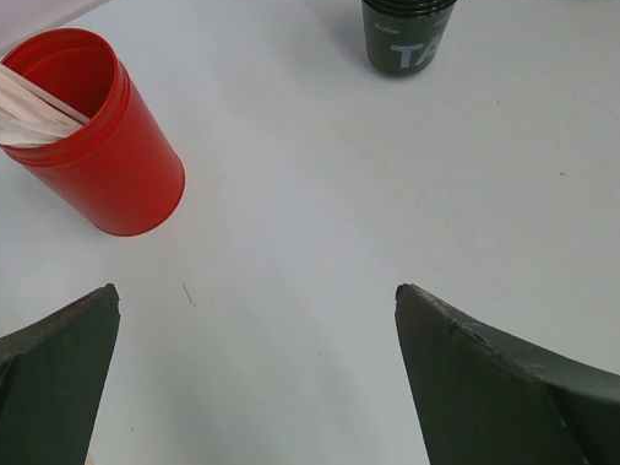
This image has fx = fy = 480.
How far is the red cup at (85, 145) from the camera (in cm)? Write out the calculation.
True size: about 18.1 cm
Endpoints: (23, 42), (138, 233)
Size in the image = sqrt((138 - 23)^2 + (233 - 42)^2) = 223 px
Distance from the camera = focal length * true size / size in the image = 480 * 18.1 / 223 = 39.0 cm
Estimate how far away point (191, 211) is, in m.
0.457
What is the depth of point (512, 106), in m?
0.438
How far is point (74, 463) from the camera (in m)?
0.115
